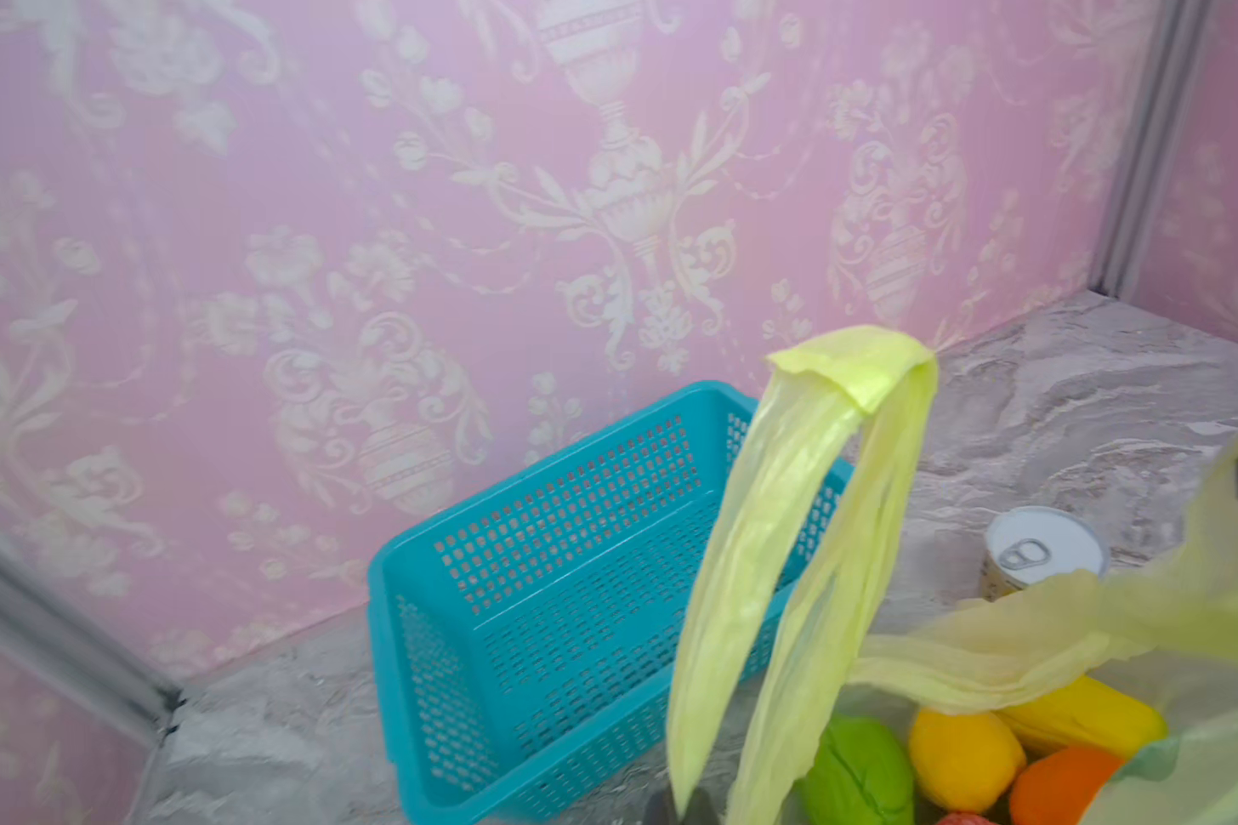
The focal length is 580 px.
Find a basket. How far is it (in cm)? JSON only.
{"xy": [533, 591], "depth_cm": 54.7}
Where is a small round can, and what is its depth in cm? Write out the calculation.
Location: (1038, 541)
Opposite edges: (983, 559), (1095, 533)
Apparent span = √((1095 − 983)² + (559 − 533)²) = 115 px
Real span ≈ 8.0 cm
Depth = focal length × real span ÷ apparent span = 580 × 8.0 ÷ 115 = 40.3 cm
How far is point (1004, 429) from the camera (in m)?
0.586
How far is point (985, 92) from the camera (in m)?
0.572
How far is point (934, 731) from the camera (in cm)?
31.7
